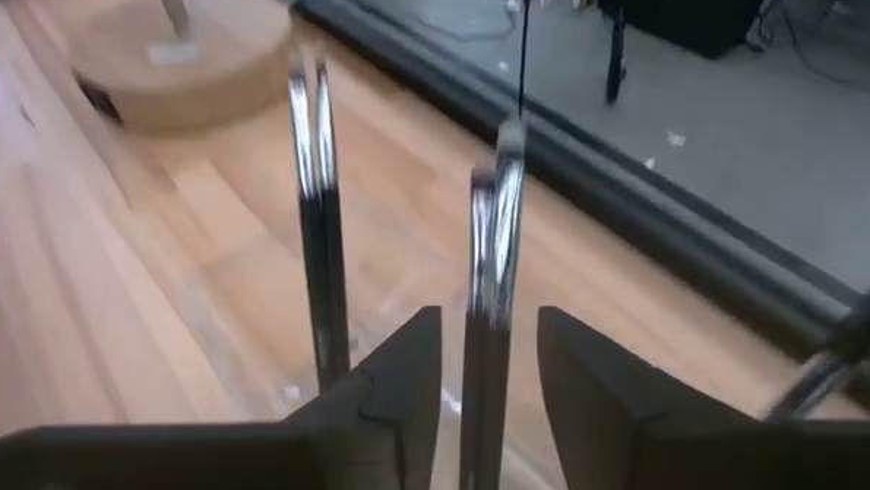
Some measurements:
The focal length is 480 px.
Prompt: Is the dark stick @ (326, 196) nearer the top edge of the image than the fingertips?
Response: yes

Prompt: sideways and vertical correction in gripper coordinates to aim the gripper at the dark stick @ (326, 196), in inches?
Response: 1.8 in to the left, then 0.8 in up

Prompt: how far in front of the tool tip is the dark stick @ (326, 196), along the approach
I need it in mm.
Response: 36 mm

